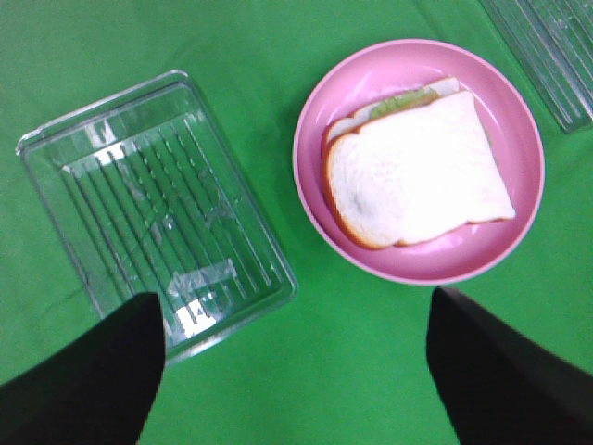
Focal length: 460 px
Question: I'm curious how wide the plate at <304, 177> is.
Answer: ~0.209 meters

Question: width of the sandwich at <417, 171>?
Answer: ~0.133 meters

